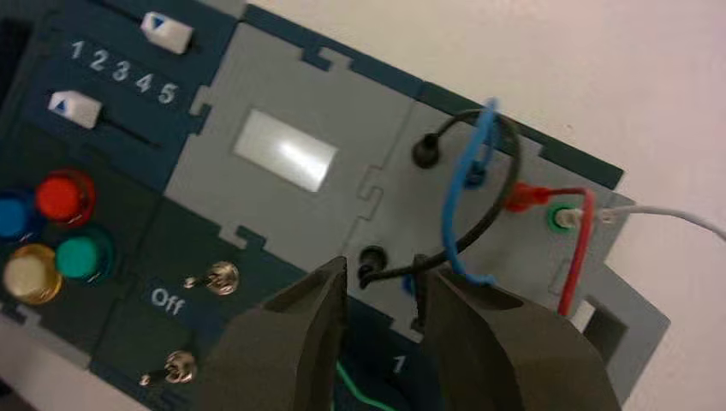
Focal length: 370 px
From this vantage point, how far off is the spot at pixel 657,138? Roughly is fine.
236 millimeters
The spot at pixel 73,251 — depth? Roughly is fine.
189 millimeters
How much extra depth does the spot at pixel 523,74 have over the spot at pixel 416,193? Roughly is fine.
74 millimeters
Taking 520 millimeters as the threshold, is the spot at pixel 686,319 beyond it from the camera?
No
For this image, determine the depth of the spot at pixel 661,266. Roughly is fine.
238 millimeters
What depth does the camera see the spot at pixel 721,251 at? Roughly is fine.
233 millimeters
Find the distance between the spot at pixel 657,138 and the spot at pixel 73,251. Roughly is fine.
356 millimeters
